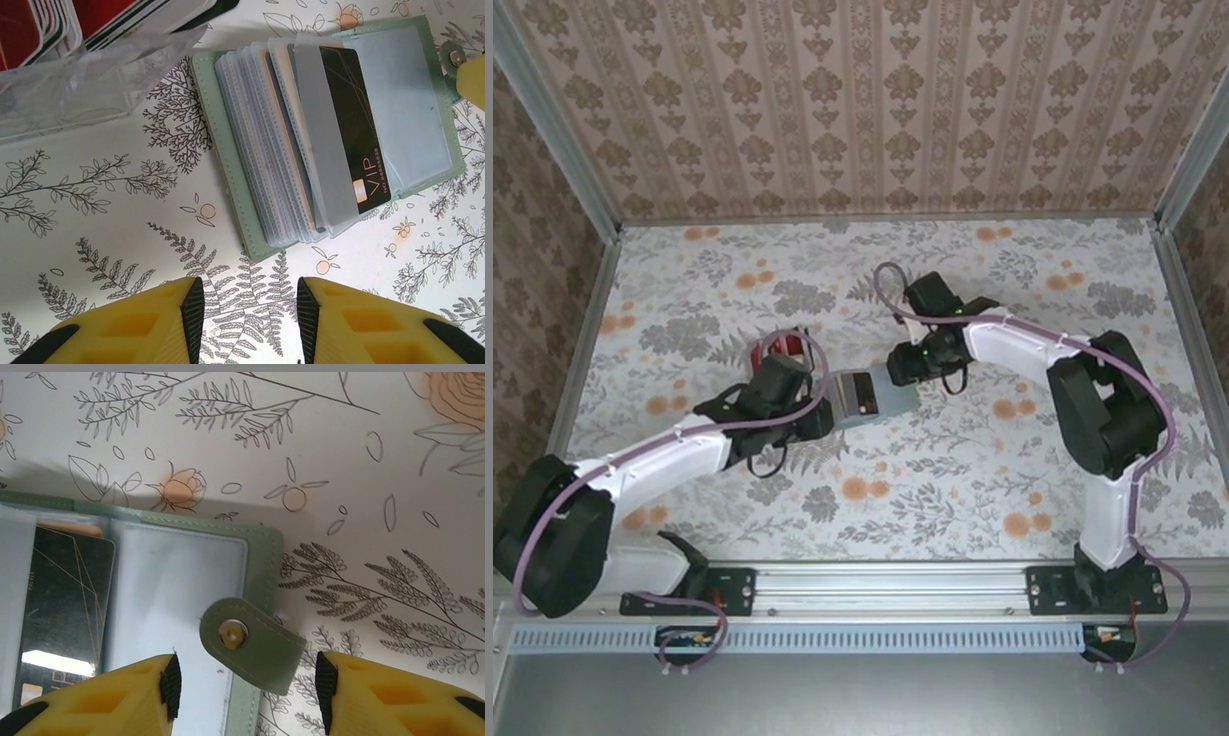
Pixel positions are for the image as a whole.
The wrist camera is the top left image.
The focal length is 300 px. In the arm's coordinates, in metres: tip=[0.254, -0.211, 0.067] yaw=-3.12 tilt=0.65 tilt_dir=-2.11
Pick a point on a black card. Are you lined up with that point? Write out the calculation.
Black card: pixel (352, 129)
Spot straight below the gripper: (209, 262)
Error right in the image: about 0.068 m
Error up in the image: about 0.066 m
Image right, in the arm's axes = (cos(yaw), sin(yaw)) = (cos(-3.12), sin(-3.12)) = (-1.000, -0.022)
Image up, in the arm's axes = (-sin(yaw), cos(yaw)) = (0.022, -1.000)
Move = error right * image right + error up * image up = 0.068 * (-1.000, -0.022) + 0.066 * (0.022, -1.000) = (-0.067, -0.067) m
Target = tip + move = (0.254, -0.211) + (-0.067, -0.067) = (0.187, -0.278) m
Length of the move = sqrt((-0.067)^2 + (-0.067)^2) = 0.095 m
Lined up (within 0.02 m)? 0.095 >= 0.02, so no
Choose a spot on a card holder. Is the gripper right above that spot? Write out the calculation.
Card holder: pixel (230, 148)
Spot straight below the gripper: (209, 262)
Error right in the image: about 0.011 m
Error up in the image: about 0.057 m
Image right, in the arm's axes = (cos(yaw), sin(yaw)) = (cos(-3.12), sin(-3.12)) = (-1.000, -0.022)
Image up, in the arm's axes = (-sin(yaw), cos(yaw)) = (0.022, -1.000)
Move = error right * image right + error up * image up = 0.011 * (-1.000, -0.022) + 0.057 * (0.022, -1.000) = (-0.010, -0.057) m
Target = tip + move = (0.254, -0.211) + (-0.010, -0.057) = (0.244, -0.268) m
Length of the move = sqrt((-0.010)^2 + (-0.057)^2) = 0.058 m
Lined up (within 0.02 m)? 0.058 >= 0.02, so no
